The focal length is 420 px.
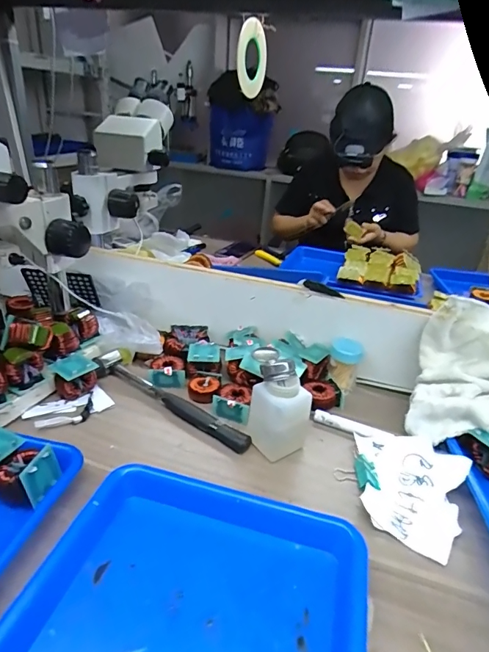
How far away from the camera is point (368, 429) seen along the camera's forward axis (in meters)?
0.544

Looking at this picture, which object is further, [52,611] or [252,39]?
[252,39]

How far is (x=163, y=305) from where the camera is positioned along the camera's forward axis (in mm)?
693

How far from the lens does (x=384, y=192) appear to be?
4.523 feet

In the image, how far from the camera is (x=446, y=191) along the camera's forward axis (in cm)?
185.7

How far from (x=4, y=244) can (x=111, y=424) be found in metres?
0.269

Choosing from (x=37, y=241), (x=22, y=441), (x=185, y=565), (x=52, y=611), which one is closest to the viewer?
(x=52, y=611)

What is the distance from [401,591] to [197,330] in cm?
44.7

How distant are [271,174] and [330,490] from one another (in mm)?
1850

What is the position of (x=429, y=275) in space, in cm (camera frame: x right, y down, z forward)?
(51.0, -13.9, 116.1)

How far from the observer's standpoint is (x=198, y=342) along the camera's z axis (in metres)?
0.658

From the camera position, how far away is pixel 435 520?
43.0 cm

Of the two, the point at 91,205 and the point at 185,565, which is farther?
the point at 91,205

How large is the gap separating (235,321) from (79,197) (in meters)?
0.364

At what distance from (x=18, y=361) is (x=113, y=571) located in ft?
0.924

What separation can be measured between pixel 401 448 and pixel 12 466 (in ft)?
1.422

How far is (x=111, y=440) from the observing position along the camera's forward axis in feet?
1.682

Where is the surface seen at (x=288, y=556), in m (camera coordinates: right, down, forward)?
(0.040, 0.207, 0.378)

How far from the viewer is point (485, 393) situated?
52.1 cm

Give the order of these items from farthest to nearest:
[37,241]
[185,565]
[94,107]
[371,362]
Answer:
1. [94,107]
2. [371,362]
3. [37,241]
4. [185,565]

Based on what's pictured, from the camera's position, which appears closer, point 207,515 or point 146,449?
point 207,515

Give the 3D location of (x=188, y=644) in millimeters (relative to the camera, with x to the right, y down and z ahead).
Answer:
(-42, 239, 315)

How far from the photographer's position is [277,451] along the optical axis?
49.5cm
